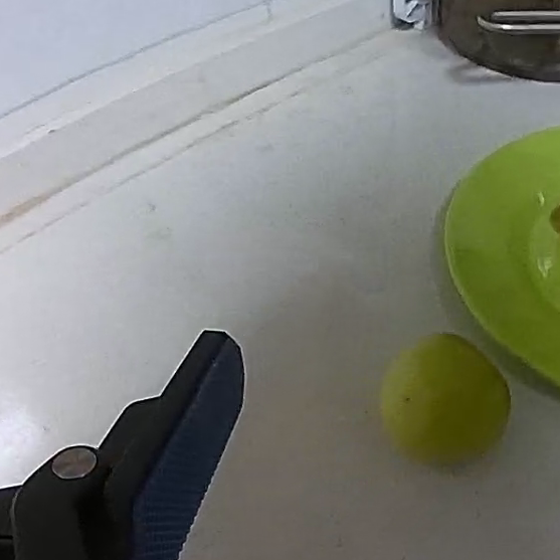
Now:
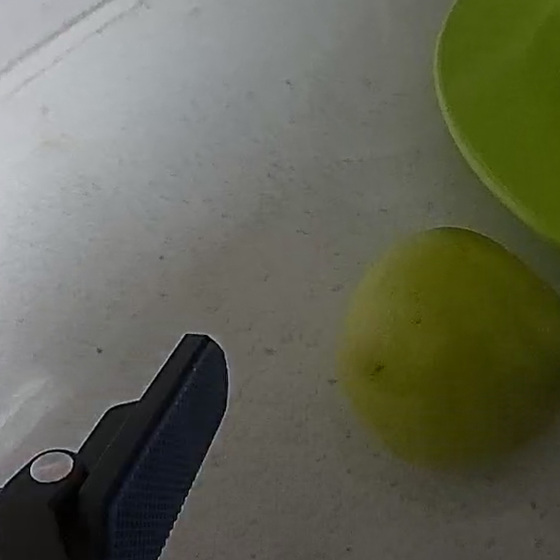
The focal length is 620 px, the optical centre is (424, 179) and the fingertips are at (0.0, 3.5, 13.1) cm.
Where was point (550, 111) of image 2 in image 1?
[516, 262]
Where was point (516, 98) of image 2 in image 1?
[496, 254]
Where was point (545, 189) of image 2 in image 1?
[505, 315]
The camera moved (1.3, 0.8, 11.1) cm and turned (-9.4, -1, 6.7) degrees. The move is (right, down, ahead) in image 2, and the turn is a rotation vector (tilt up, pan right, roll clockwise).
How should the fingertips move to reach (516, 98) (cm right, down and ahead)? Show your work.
In image 1: (496, 254)
Lens distortion: small
Without the rotation = (496, 254) rotated by (9.4, 1, -6.7) degrees = (509, 143)
Parallax in y = 143 − 98 = 45 px
Pixels from centre = 143 − 179 = -36 px
Depth = (focal length × move down − pixels from centre × move ahead) / parallax = (620 × 0.8 − (-36) × 11.1) / 45 = (496 − (-399.6)) / 45 = 895.6 / 45 = 19.9 cm
Right of the camera = (x − centre x) × depth / focal length = (516 − 424) × 19.9 / 620 = 3.0 cm
Down from the camera = (y − centre y) × depth / focal length = (98 − 179) × 19.9 / 620 = -2.6 cm
Offset = (right, down, depth) − fingertips = (3.0, -2.6, 19.9) − (0.0, 3.5, 13.1) = (3.0, -6.1, 6.8) cm
Between the fingers? no
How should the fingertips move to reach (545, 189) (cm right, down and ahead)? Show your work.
In image 1: (505, 315)
Lens distortion: too large to triangulate
Estimated depth ≈ 16.1 cm
Right of the camera = (x − centre x) × depth / focal length = (545 − 424) × 16.1 / 620 = 3.1 cm
Down from the camera = (y − centre y) × depth / focal length = (189 − 179) × 16.1 / 620 = 0.3 cm
Offset = (right, down, depth) − fingertips = (3.1, 0.3, 16.1) − (0.0, 3.5, 13.1) = (3.1, -3.2, 3.0) cm
Between the fingers? no
